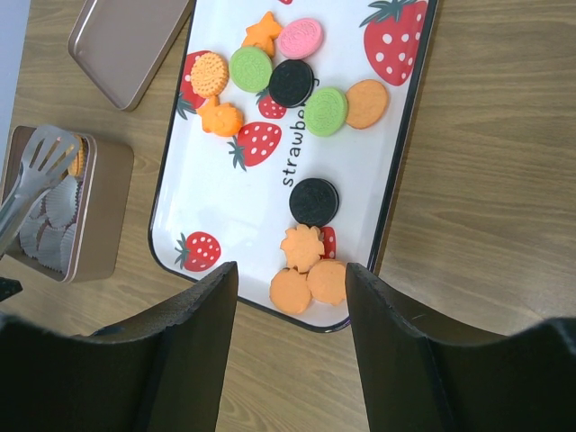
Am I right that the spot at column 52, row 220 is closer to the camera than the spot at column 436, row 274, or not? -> No.
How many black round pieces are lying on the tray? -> Two
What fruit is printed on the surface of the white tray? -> Strawberries
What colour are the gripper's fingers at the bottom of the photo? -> Dark grey
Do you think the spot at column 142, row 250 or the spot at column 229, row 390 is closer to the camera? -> The spot at column 229, row 390.
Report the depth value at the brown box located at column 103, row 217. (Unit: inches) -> ~17.0 in.
